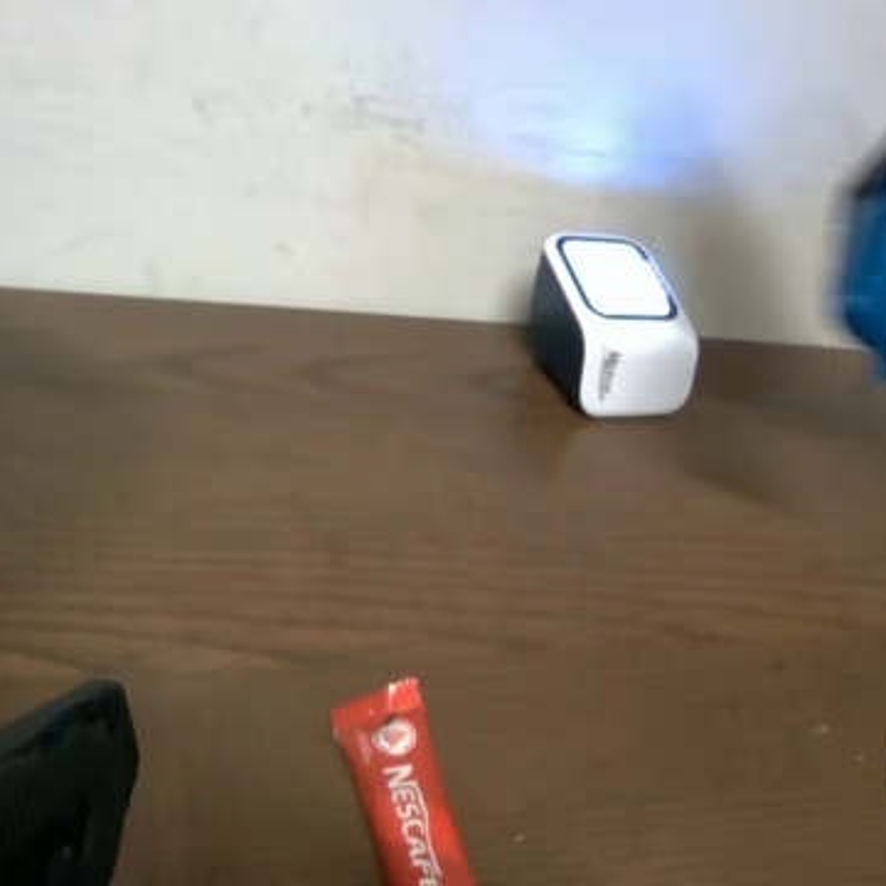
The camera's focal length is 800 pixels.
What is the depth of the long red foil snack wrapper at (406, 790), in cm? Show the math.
Real size: about 2.6 cm
Edges: (364, 803), (439, 781)
Apparent size = sqrt((439 - 364)^2 + (803 - 781)^2) = 78 px
Distance from the camera = focal length * real size / apparent size = 800 * 2.6 / 78 = 26.7 cm
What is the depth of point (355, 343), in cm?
56.9
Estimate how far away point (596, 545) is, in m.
0.418
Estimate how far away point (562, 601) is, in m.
0.377
